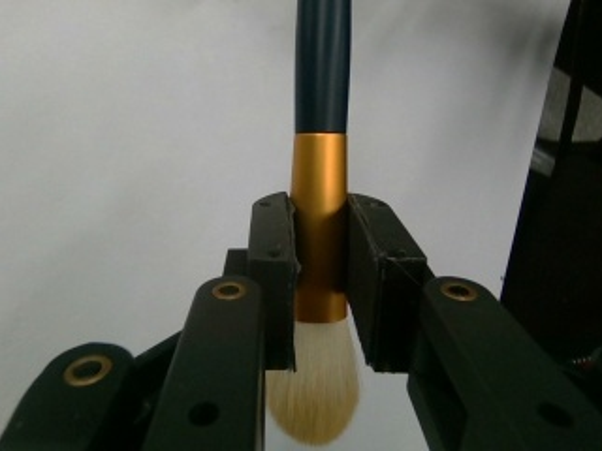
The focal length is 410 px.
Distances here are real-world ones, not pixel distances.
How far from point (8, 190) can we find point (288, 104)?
0.517ft

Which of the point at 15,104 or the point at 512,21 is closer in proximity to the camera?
the point at 15,104

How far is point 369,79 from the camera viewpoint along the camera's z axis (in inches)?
10.99

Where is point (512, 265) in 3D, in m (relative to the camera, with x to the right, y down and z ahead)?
(0.126, 0.024, 0.251)

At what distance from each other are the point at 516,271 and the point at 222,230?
17.5cm

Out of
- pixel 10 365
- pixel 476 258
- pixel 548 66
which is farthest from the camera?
pixel 548 66

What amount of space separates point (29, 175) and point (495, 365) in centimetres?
21.0

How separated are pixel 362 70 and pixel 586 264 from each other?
7.29 inches

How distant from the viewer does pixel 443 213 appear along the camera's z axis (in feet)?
0.826

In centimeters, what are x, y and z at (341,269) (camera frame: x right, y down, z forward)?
(0.9, 1.0, 9.0)

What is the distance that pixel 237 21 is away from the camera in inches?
10.48

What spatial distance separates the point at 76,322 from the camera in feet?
0.557

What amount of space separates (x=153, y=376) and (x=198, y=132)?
18.1cm

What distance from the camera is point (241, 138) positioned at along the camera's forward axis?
0.759 ft

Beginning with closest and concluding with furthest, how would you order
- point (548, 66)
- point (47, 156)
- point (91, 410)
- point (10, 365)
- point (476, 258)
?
point (91, 410)
point (10, 365)
point (47, 156)
point (476, 258)
point (548, 66)

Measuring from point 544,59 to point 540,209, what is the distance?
0.496 feet

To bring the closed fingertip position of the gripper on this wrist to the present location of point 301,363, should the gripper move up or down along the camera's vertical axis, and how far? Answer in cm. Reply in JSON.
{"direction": "down", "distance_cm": 2.9}

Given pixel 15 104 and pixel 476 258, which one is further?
pixel 476 258

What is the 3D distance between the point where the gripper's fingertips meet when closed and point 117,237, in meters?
0.119

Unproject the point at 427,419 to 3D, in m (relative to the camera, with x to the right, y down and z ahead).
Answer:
(0.021, 0.033, 0.070)

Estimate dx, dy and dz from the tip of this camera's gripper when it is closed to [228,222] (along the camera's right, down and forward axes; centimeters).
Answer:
(-4.1, -0.3, 9.7)

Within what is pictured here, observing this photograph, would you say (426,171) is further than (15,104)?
Yes

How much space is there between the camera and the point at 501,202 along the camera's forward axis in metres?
0.269

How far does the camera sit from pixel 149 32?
9.53 inches

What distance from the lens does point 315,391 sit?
9.3 cm

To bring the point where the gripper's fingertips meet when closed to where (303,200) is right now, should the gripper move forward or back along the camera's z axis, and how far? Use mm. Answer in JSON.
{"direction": "back", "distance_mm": 25}

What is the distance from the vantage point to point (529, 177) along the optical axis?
284mm
